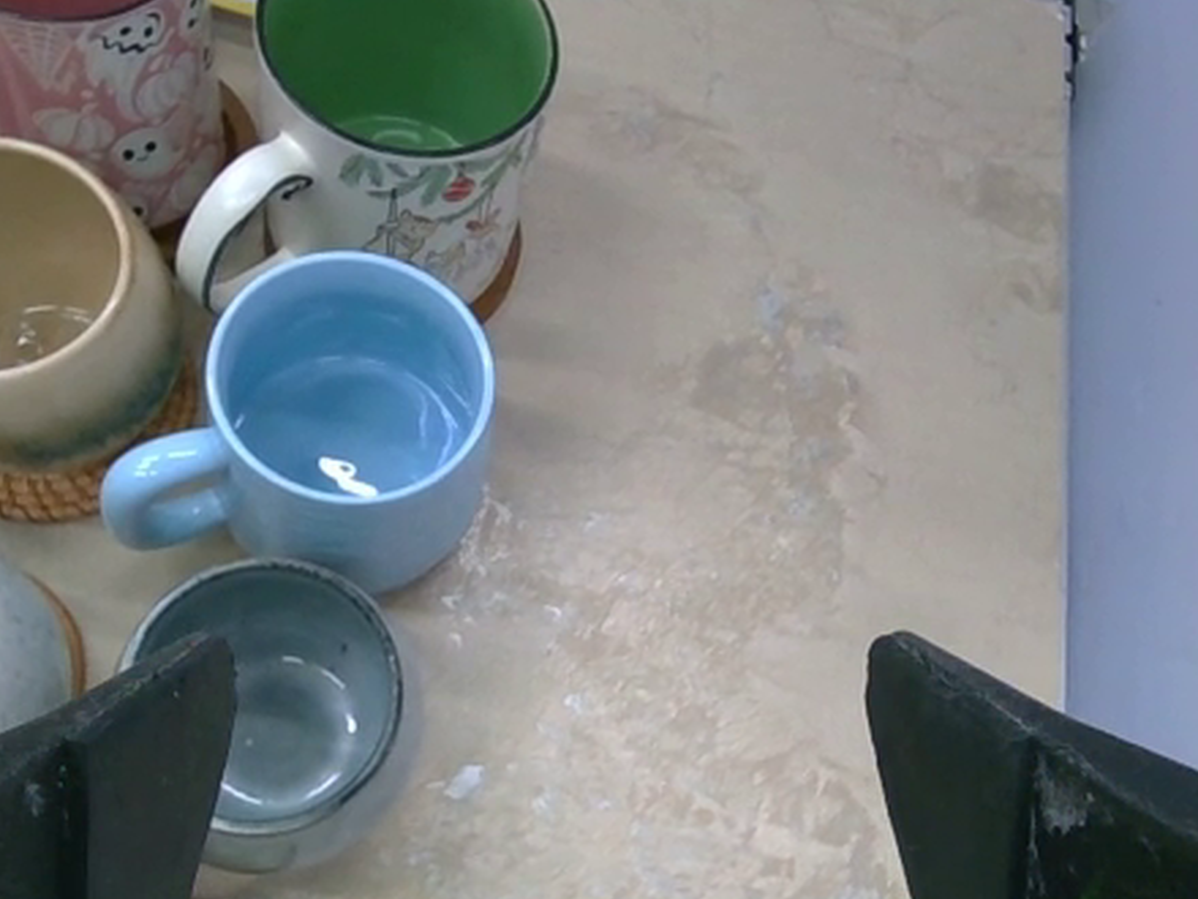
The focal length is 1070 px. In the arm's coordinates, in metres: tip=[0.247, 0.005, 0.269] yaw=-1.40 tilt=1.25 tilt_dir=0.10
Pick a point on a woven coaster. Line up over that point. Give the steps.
Woven coaster: pixel (63, 497)
Where the gripper would land: (420, 824)
Error right in the picture: about -0.137 m
Error up in the picture: about 0.115 m
Picture right, in the arm's axes = (cos(yaw), sin(yaw)) = (cos(-1.40), sin(-1.40)) = (0.170, -0.985)
Picture up, in the arm's axes = (-sin(yaw), cos(yaw)) = (0.985, 0.170)
Move = error right * picture right + error up * picture up = -0.137 * (0.170, -0.985) + 0.115 * (0.985, 0.170) = (0.090, 0.154) m
Goal = tip + move = (0.247, 0.005) + (0.090, 0.154) = (0.337, 0.159) m
Distance to move = sqrt(0.090^2 + 0.154^2) = 0.178 m
Already lined up (within 0.02 m)? 0.178 >= 0.02, so no
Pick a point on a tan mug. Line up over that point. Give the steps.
Tan mug: pixel (9, 295)
Where the gripper would land: (420, 824)
Error right in the picture: about -0.159 m
Error up in the picture: about 0.180 m
Picture right, in the arm's axes = (cos(yaw), sin(yaw)) = (cos(-1.40), sin(-1.40)) = (0.170, -0.985)
Picture up, in the arm's axes = (-sin(yaw), cos(yaw)) = (0.985, 0.170)
Move = error right * picture right + error up * picture up = -0.159 * (0.170, -0.985) + 0.180 * (0.985, 0.170) = (0.150, 0.187) m
Goal = tip + move = (0.247, 0.005) + (0.150, 0.187) = (0.397, 0.192) m
Distance to move = sqrt(0.150^2 + 0.187^2) = 0.240 m
Already lined up (within 0.02 m)? 0.240 >= 0.02, so no
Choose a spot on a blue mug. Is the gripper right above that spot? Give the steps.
Blue mug: pixel (341, 450)
Where the gripper would land: (420, 824)
Error right in the picture: about -0.038 m
Error up in the picture: about 0.141 m
Picture right, in the arm's axes = (cos(yaw), sin(yaw)) = (cos(-1.40), sin(-1.40)) = (0.170, -0.985)
Picture up, in the arm's axes = (-sin(yaw), cos(yaw)) = (0.985, 0.170)
Move = error right * picture right + error up * picture up = -0.038 * (0.170, -0.985) + 0.141 * (0.985, 0.170) = (0.132, 0.061) m
Goal = tip + move = (0.247, 0.005) + (0.132, 0.061) = (0.379, 0.066) m
Distance to move = sqrt(0.132^2 + 0.061^2) = 0.145 m
Lined up (within 0.02 m)? 0.145 >= 0.02, so no
